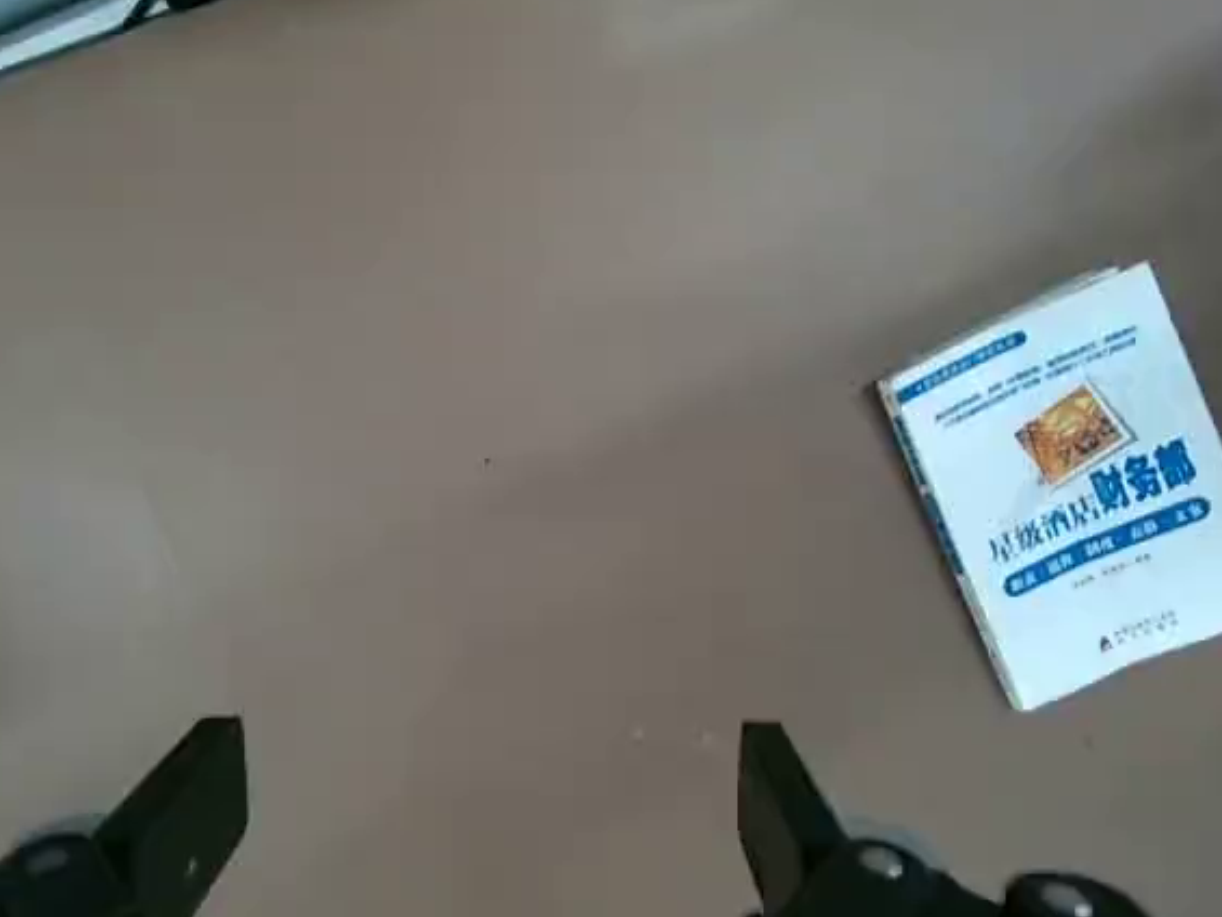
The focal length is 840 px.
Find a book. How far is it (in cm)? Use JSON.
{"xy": [1065, 455], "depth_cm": 52.0}
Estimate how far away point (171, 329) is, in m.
0.472
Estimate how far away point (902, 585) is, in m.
0.538
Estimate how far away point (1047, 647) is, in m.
0.525
